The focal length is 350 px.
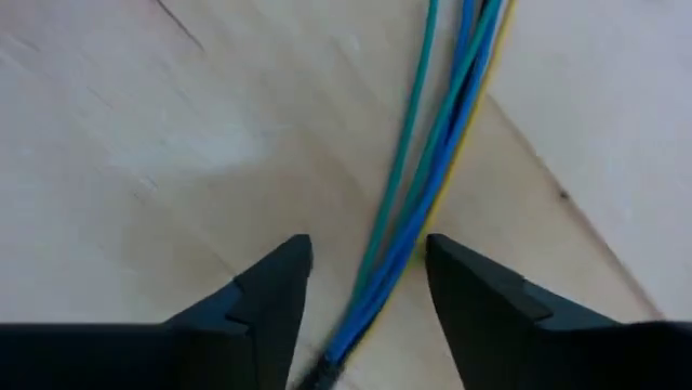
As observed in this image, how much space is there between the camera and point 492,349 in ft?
0.230

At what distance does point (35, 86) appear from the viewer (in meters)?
0.099

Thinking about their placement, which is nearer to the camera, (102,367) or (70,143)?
(102,367)

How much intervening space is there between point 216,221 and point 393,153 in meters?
0.058

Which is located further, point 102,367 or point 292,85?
point 292,85

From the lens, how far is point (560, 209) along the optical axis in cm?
11.1

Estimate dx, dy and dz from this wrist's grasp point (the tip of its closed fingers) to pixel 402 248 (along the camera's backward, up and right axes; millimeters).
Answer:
(0, 2, 7)

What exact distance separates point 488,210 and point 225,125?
3.32 inches

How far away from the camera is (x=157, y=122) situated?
10.2 centimetres

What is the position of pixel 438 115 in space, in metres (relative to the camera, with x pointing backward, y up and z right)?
(-0.102, 0.023, 0.027)

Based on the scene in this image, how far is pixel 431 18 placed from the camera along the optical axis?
96mm

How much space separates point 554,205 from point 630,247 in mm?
32

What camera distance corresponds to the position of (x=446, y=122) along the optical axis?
0.334ft

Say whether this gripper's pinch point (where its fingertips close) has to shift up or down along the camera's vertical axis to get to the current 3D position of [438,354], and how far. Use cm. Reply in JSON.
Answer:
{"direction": "down", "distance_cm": 3.6}

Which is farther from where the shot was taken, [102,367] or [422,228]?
[422,228]

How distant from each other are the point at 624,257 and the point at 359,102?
101 millimetres

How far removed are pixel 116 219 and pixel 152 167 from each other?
0.020 meters

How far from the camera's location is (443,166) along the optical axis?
104mm

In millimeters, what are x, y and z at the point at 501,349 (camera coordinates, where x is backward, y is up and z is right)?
(-67, -30, 30)

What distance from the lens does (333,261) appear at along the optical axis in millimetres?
112

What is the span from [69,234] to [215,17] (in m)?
0.079

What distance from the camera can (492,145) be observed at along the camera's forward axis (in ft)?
0.350

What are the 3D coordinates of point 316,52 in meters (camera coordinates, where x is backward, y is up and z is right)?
(-0.100, 0.041, -0.008)

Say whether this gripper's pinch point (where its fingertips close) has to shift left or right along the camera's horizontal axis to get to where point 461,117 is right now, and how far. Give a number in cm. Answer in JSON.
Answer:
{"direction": "right", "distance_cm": 2.3}

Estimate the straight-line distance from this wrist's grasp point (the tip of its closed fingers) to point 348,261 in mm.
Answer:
10
